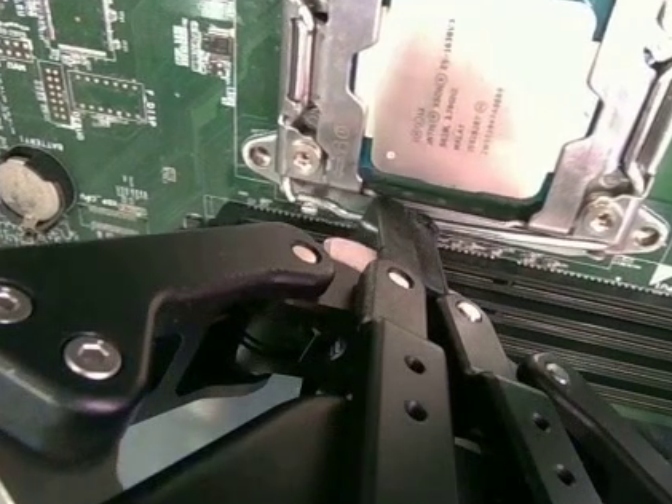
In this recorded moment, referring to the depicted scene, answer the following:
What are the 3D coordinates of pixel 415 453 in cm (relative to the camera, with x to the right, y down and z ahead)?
(1.0, 2.5, 7.6)

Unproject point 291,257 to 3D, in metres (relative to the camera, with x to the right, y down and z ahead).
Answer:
(-0.008, 0.001, 0.115)

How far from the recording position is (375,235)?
149mm

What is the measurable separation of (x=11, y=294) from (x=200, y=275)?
0.090ft

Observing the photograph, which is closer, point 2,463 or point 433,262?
point 2,463

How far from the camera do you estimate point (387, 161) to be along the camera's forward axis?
0.14 metres

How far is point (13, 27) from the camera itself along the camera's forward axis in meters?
0.16

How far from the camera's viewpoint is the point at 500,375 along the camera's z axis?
105 mm

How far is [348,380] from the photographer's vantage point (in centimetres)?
9.8

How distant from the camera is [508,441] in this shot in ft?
0.30

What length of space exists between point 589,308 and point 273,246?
0.09 metres

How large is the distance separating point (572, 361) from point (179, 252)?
12.0 centimetres

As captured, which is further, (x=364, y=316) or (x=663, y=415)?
(x=663, y=415)

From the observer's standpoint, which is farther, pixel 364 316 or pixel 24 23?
pixel 24 23

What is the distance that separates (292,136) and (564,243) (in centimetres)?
7.0

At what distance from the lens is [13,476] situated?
6.7 centimetres

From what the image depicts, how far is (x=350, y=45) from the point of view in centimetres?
13.2

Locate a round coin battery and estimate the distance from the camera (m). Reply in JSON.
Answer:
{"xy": [29, 185], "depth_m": 0.177}

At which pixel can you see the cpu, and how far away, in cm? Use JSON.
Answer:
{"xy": [487, 88], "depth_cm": 12.9}
